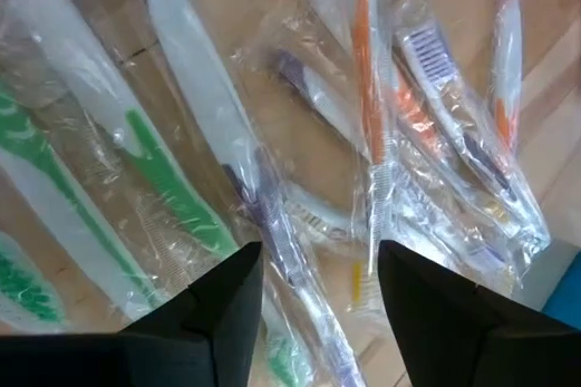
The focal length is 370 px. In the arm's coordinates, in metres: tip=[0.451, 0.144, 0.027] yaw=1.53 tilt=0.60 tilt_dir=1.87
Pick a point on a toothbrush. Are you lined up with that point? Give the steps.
Toothbrush: pixel (57, 199)
Where the gripper would land if lowered vertically: (278, 237)
Error right in the image ~ -0.068 m
Error up in the image ~ 0.021 m
Image right, in the arm's axes = (cos(yaw), sin(yaw)) = (cos(1.53), sin(1.53)) = (0.041, 0.999)
Image up, in the arm's axes = (-sin(yaw), cos(yaw)) = (-0.999, 0.041)
Move = error right * image right + error up * image up = -0.068 * (0.041, 0.999) + 0.021 * (-0.999, 0.041) = (-0.024, -0.067) m
Target = tip + move = (0.451, 0.144) + (-0.024, -0.067) = (0.427, 0.077) m
Length of the move = sqrt((-0.024)**2 + (-0.067)**2) = 0.071 m
Lined up (within 0.02 m)? 0.071 >= 0.02, so no
